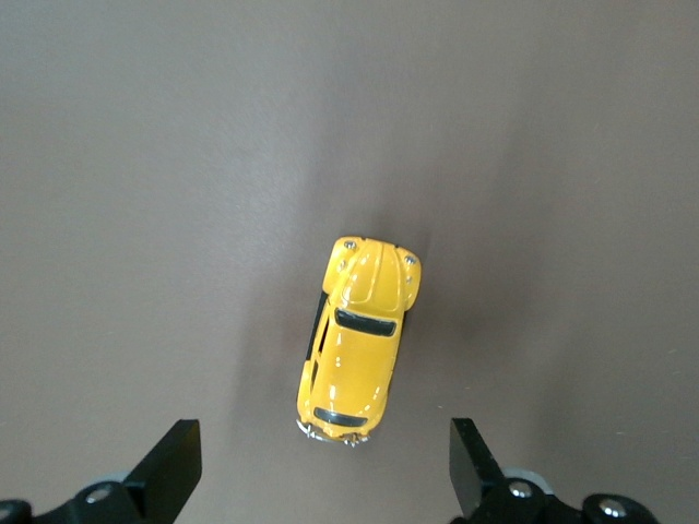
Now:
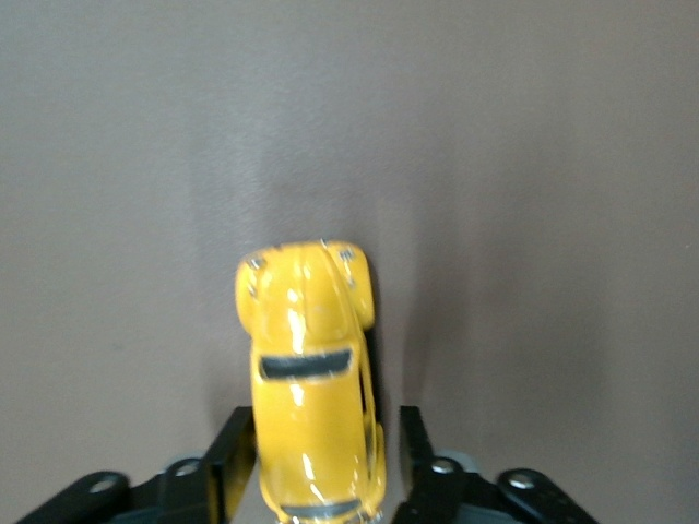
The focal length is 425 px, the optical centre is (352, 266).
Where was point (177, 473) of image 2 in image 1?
on the gripper
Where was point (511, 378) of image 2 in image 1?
out of view
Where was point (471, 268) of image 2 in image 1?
out of view
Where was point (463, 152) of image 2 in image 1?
out of view
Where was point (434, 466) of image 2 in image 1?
on the gripper
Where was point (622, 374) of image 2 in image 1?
out of view
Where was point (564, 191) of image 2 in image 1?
out of view
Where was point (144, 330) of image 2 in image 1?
out of view
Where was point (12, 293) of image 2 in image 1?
out of view
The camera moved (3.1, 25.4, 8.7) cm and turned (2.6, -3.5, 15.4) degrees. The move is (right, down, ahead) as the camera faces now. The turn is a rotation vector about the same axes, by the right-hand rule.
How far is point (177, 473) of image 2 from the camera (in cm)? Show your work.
In image 1: it moves with the camera, so can't triangulate
Estimated depth ≈ 11.3 cm
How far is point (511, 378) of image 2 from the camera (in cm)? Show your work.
In image 1: out of view, so can't triangulate
Estimated depth ≈ 16.4 cm
